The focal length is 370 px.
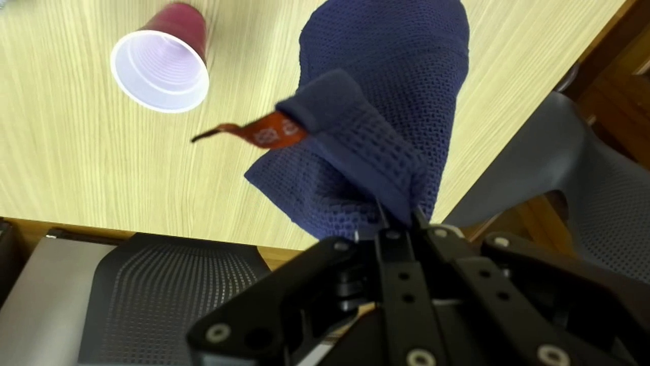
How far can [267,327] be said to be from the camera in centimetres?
8.6

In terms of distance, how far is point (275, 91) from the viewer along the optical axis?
1.762 feet

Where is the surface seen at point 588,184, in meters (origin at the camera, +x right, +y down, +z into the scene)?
(0.663, 0.015, 0.944)

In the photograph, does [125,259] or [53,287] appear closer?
[125,259]

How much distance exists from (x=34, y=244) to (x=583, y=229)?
2163mm

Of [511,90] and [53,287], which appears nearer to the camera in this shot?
[511,90]

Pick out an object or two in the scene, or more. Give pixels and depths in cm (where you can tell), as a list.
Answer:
- red tag [274, 131]
- cloth [401, 46]: 18.8 cm

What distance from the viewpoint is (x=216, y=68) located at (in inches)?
19.86

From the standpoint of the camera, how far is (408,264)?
101 millimetres

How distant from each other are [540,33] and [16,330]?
1.863 metres

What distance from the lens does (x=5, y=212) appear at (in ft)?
2.172

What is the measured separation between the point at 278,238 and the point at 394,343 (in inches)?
28.62

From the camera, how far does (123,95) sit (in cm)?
51.9

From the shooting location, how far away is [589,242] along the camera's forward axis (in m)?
0.948

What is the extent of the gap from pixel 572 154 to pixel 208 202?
947 millimetres

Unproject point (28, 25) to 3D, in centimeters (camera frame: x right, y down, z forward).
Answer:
(-35.9, -18.4, 44.4)

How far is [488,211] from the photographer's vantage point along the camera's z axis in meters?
1.203
